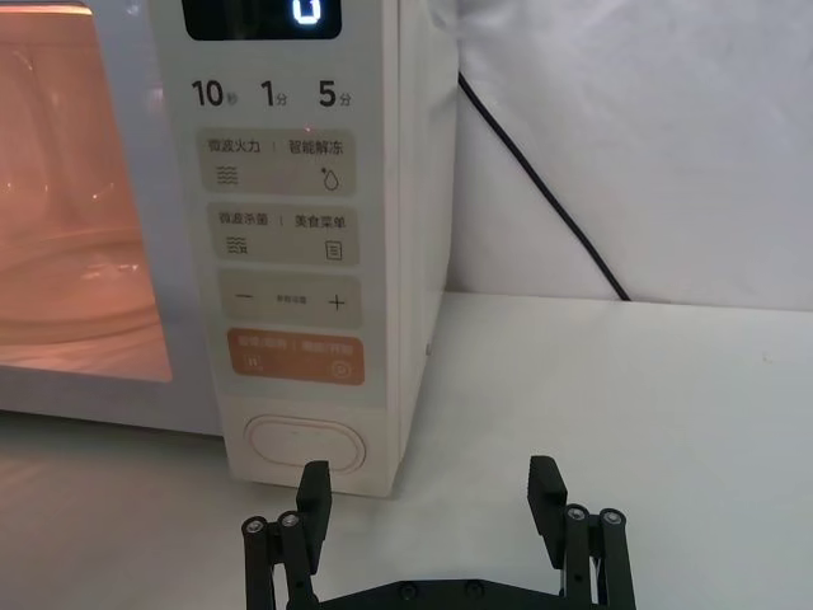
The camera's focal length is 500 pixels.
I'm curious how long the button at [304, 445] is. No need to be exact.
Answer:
Approximately 57 mm.
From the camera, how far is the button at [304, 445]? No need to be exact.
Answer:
Approximately 230 mm.
